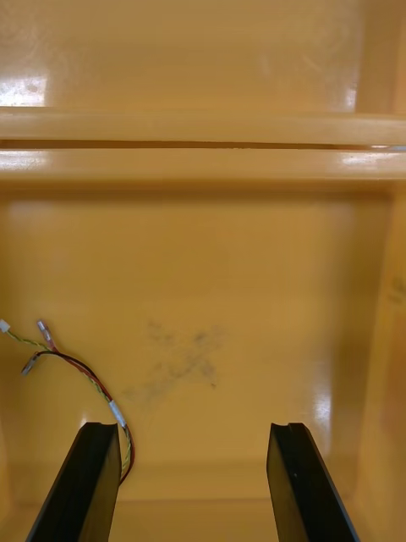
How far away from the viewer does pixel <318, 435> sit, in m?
0.282 m.
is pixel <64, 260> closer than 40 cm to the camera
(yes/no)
Yes.
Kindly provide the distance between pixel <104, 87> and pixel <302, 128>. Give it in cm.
13.1 cm.
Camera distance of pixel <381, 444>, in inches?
10.2 in.
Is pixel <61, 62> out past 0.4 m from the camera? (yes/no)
No.
